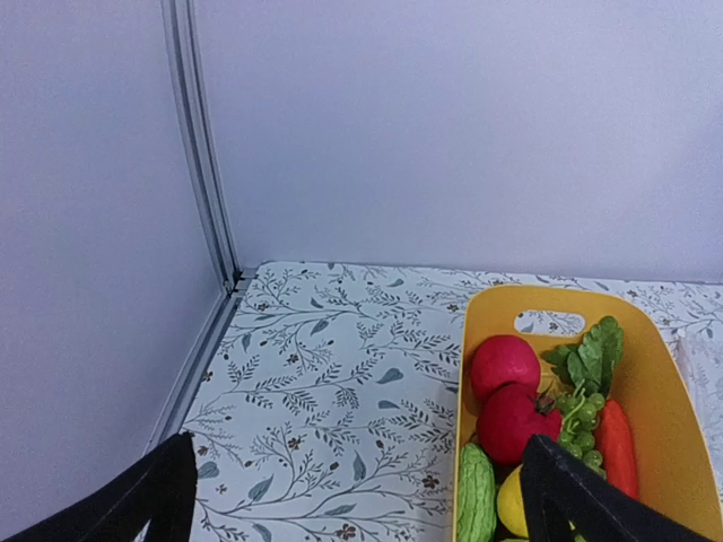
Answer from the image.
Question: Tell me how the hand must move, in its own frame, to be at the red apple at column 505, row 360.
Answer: 140 millimeters right; 142 millimeters down; 209 millimeters forward

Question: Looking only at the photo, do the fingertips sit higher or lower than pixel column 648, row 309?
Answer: lower

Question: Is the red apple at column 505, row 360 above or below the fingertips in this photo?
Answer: above

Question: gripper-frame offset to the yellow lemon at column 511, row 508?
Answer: 116 millimeters right; 183 millimeters down; 74 millimeters forward

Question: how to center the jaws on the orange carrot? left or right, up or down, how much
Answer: 247 millimeters right; 188 millimeters down

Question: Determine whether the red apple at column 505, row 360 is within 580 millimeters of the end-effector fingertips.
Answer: yep

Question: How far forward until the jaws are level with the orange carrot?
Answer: 130 millimeters

